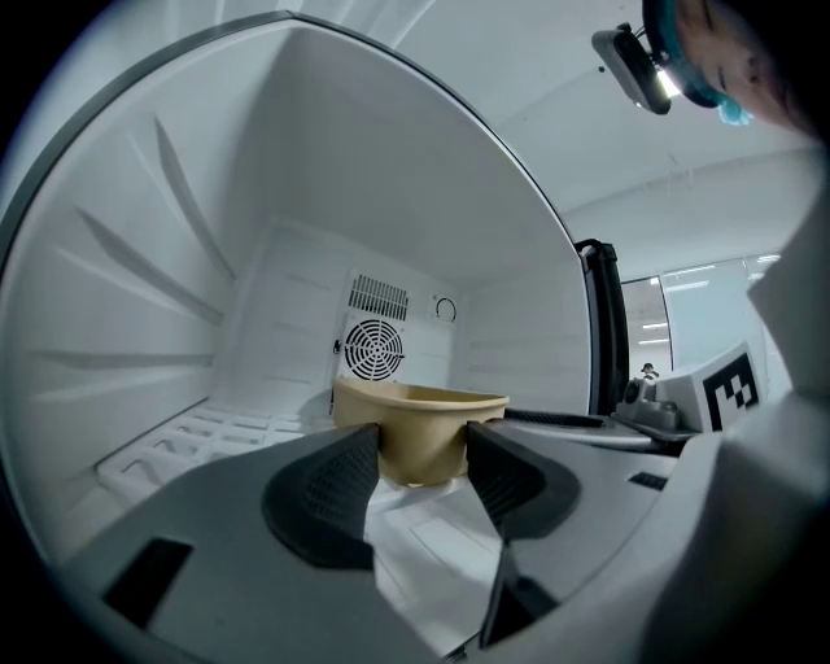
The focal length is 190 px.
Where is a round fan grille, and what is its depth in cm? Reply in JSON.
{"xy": [372, 346], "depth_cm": 25.1}
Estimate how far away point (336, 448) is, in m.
0.063
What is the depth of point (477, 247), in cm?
23.3
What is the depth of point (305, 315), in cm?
21.0
